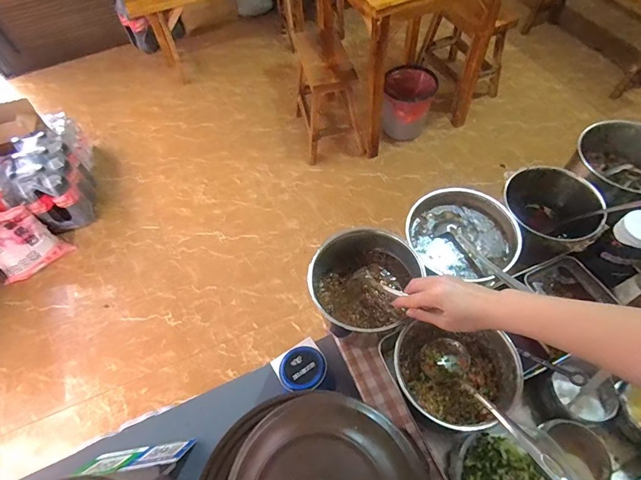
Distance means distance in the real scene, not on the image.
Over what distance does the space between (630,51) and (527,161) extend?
2.719ft

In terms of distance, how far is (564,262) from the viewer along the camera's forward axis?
24.94 inches

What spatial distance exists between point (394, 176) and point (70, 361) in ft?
4.770

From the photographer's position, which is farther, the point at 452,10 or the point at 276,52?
the point at 276,52

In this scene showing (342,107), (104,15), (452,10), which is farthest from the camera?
(104,15)

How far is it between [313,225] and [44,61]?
1.965 meters

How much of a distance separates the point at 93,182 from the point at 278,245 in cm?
87.6

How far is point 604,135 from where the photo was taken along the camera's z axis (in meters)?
0.742

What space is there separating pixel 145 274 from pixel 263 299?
482 millimetres

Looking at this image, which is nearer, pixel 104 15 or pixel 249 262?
pixel 249 262

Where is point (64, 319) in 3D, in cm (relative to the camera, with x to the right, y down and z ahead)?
(-93.3, 28.9, 138.4)

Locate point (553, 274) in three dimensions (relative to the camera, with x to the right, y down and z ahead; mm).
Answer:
(395, 59, 645)

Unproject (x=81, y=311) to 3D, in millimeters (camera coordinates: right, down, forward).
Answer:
(-879, 265, 1400)

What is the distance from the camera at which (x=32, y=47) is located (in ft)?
7.012

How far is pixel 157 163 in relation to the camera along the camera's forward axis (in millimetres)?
1791

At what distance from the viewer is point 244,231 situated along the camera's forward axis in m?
1.599

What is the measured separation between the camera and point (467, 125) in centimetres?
185.2

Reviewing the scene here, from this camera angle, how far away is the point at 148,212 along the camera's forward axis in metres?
1.643

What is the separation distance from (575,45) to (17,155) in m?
2.750

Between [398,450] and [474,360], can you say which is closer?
[398,450]

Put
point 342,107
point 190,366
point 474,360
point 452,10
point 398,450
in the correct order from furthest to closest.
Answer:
point 342,107 > point 452,10 > point 190,366 > point 474,360 > point 398,450

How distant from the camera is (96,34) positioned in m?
2.275

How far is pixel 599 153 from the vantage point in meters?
0.761
